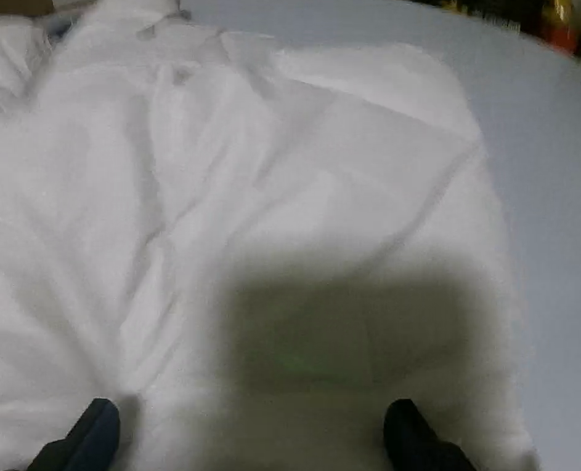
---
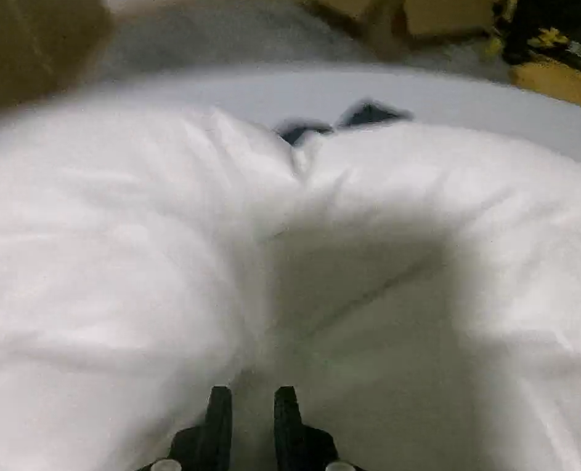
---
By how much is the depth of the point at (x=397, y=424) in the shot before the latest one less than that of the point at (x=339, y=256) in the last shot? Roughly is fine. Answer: 6 centimeters.
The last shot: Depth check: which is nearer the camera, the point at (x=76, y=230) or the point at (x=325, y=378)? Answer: The point at (x=325, y=378).
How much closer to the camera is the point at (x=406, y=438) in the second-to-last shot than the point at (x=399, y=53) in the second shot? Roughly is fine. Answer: 80 centimeters.
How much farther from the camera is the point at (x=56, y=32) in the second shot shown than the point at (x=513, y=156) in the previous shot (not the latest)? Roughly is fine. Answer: 73 centimeters.
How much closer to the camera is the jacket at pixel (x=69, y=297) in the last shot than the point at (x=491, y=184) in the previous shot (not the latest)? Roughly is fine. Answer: 5 centimeters.
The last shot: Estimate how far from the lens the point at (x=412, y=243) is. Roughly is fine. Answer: 16 centimeters.
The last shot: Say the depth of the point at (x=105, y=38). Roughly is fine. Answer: 116 centimeters.
